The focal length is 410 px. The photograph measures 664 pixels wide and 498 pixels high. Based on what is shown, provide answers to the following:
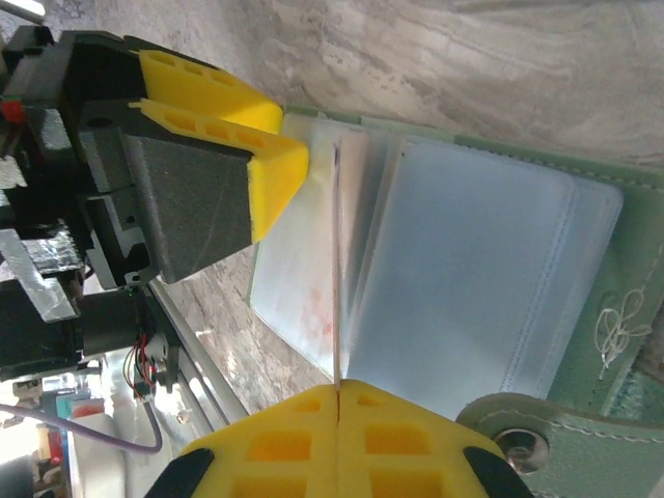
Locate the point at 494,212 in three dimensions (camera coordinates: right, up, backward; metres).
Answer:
(0.043, 0.010, -0.108)

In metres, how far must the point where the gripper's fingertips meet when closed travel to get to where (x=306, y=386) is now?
0.111

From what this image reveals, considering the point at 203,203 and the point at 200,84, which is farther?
the point at 200,84

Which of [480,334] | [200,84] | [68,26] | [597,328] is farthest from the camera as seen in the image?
[68,26]

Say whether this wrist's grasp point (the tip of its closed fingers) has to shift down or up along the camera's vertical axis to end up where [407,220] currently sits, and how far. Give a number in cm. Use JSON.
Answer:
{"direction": "up", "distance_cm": 4.5}

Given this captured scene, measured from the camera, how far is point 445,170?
117 millimetres

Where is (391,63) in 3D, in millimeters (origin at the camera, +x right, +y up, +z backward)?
(20, 62, -135)

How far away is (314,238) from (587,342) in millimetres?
101

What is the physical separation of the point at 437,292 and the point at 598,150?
0.058 metres

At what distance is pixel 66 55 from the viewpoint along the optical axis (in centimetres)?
13.3

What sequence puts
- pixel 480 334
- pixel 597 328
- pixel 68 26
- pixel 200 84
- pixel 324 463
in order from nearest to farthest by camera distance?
pixel 324 463 → pixel 597 328 → pixel 480 334 → pixel 200 84 → pixel 68 26

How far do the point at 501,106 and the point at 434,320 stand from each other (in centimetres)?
6.5

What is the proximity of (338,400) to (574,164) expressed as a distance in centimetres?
7.6

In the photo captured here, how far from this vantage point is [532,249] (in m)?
0.102

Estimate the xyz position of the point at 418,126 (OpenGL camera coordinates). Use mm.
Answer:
(27, 39, -129)

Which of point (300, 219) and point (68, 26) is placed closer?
point (300, 219)

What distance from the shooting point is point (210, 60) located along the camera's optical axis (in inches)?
9.88

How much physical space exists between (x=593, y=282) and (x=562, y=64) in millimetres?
51

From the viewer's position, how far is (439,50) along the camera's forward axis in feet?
0.394

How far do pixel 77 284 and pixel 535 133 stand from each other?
0.146 metres

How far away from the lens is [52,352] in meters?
0.355

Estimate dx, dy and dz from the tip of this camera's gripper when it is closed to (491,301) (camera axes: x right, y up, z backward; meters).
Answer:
(0.043, 0.021, -0.020)

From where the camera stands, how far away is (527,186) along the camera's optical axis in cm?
10.0

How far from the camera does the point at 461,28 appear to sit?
0.373 feet

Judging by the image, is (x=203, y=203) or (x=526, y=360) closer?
(x=526, y=360)

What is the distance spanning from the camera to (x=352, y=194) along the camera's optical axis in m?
0.152

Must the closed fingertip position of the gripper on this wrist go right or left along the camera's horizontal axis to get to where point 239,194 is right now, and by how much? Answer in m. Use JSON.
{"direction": "left", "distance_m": 0.032}
